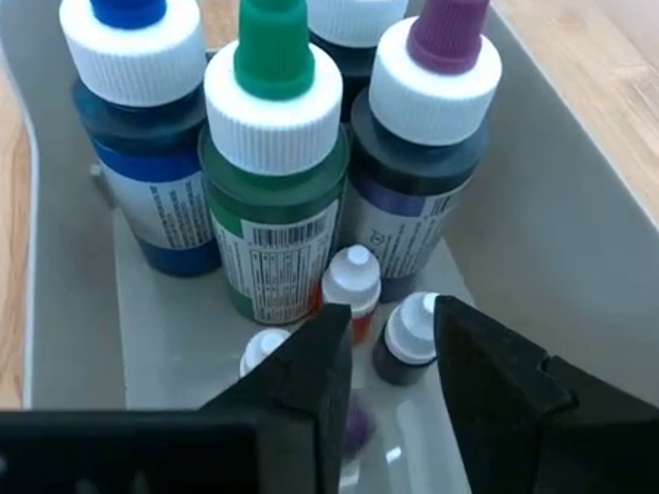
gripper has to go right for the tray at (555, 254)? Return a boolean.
true

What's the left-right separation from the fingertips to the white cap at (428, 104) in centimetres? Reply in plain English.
The TCP must translate sideways to align with the white cap at (428, 104), by 0.6 cm to the right.

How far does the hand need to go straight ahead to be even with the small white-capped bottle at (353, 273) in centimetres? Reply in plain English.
To be level with the small white-capped bottle at (353, 273), the gripper must still advance 2.0 cm.

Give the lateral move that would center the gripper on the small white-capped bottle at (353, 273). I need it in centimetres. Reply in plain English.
Seen from the wrist camera, the small white-capped bottle at (353, 273) is offset from the fingertips by 0.9 cm to the left.

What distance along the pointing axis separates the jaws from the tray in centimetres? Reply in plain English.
Along where the gripper points, the separation between its tips and the tray is 2.8 cm.

